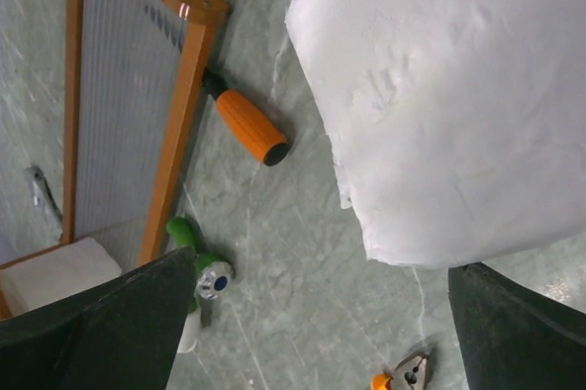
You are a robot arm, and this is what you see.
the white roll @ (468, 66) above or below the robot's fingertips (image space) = Above.
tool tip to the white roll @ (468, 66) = 3 inches.
